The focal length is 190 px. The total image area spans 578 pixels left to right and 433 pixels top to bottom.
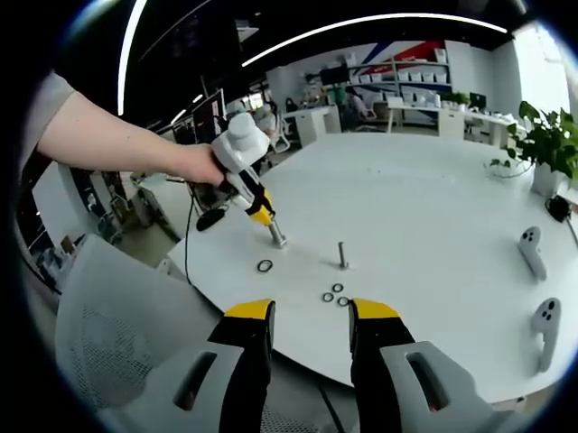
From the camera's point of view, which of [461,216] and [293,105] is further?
[293,105]

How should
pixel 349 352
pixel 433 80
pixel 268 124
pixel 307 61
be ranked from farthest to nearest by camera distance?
pixel 307 61 > pixel 433 80 > pixel 268 124 > pixel 349 352

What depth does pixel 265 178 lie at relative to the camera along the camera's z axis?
781 millimetres

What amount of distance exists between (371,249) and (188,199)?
2.28 meters

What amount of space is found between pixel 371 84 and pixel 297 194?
203.16 inches

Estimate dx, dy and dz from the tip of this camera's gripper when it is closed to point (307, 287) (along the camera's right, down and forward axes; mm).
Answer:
(-4, 63, 183)

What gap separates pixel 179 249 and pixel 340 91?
13.597ft

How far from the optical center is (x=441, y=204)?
1.265 ft

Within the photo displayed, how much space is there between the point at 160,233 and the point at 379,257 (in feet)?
11.42

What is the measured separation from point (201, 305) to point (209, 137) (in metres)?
0.74

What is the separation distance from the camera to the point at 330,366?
0.19 m

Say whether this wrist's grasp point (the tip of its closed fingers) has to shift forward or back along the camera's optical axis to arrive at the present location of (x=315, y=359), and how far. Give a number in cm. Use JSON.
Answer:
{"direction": "forward", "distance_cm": 7.7}

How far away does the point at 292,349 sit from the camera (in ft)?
0.74

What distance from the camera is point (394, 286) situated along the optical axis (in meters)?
0.27

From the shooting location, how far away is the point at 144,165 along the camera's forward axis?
0.20 m

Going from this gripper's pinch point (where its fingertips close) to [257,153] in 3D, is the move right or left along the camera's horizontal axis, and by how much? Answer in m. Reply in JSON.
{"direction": "left", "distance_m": 0.078}

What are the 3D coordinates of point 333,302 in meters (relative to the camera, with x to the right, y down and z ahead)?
(0.047, 0.132, 0.274)

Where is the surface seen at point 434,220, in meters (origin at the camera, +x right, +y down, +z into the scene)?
(0.289, 0.006, 0.350)

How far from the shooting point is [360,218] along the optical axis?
0.42 m

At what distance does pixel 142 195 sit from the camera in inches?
117.54

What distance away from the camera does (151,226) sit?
2.98 m

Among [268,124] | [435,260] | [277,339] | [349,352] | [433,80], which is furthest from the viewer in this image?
[433,80]

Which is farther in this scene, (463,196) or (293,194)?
(293,194)

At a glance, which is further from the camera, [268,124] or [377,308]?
[268,124]

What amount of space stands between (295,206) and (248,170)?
0.709 feet

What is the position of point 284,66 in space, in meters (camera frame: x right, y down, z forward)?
(-0.553, -4.315, 4.161)

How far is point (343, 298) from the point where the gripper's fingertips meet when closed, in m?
0.17
